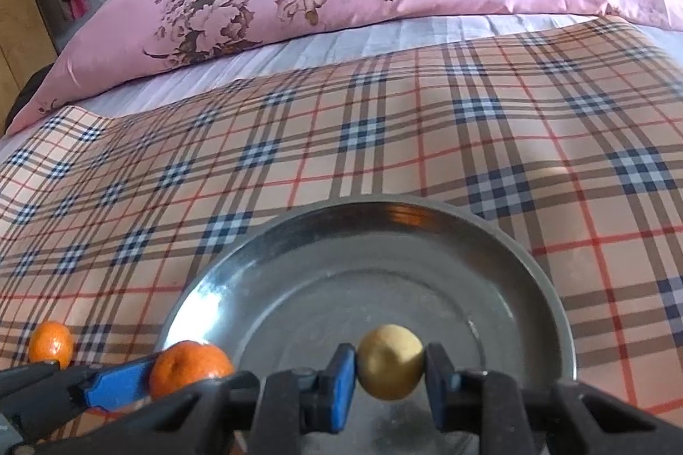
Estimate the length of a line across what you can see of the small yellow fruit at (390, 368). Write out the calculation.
Real span: about 2.6 cm
Endpoints: (390, 324), (390, 400)
Apparent span = 400 - 324 = 76 px
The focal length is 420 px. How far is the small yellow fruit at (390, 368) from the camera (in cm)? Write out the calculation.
Distance = focal length * real span / apparent span = 420 * 2.6 / 76 = 14.4 cm
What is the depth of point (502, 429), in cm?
7.0
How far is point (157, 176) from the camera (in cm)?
38.1
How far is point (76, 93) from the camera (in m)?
0.669
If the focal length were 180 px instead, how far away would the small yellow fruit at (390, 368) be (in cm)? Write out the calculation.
Distance = focal length * real span / apparent span = 180 * 2.6 / 76 = 6.2 cm
